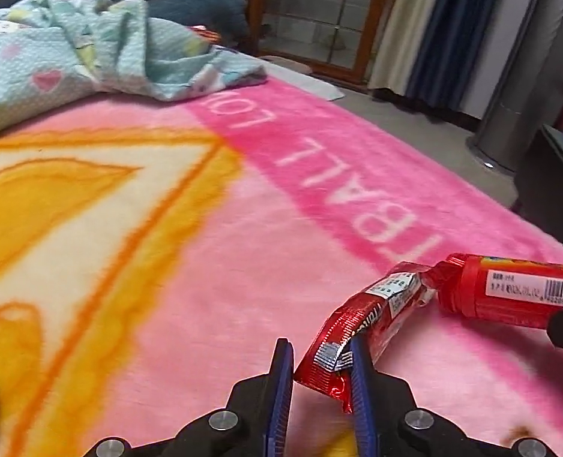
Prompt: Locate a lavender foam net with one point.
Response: not in this picture

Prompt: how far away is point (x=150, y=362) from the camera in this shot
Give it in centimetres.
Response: 14.0 cm

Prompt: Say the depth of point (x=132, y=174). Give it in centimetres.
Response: 23.8 cm

